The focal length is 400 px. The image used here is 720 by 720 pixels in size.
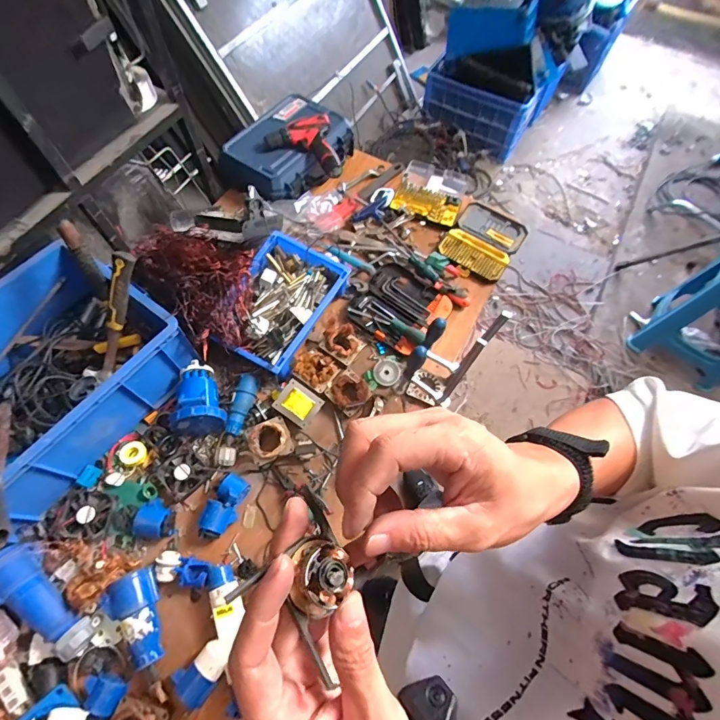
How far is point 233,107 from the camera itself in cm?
172.1

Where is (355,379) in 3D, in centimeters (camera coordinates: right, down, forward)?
(-1.0, 4.3, 88.8)

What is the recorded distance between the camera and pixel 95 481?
77.3cm

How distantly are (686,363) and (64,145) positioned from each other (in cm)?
249.5

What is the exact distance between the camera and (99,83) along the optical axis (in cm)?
88.9

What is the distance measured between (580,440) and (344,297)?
0.798 m

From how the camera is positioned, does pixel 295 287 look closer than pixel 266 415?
No

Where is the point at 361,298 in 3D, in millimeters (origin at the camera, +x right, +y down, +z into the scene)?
(4, -155, 1004)

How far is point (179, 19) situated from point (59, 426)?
5.353ft

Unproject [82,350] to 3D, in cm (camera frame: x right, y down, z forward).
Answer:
(-58.5, -1.9, 83.6)

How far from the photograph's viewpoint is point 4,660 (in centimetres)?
62.9

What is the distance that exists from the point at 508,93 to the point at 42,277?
254.0cm

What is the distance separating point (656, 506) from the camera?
30.1cm

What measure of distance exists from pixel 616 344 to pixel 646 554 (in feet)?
6.549

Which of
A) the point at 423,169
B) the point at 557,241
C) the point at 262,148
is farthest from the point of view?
the point at 557,241

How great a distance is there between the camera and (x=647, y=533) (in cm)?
28.8

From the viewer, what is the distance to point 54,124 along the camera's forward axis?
2.669ft

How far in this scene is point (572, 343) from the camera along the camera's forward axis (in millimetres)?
1931

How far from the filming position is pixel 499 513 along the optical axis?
20.0 cm

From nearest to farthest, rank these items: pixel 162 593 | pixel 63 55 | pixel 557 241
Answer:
pixel 162 593, pixel 63 55, pixel 557 241

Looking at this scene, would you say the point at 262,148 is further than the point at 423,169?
No

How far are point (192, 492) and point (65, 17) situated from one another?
0.963 metres

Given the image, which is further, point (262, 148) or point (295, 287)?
point (262, 148)
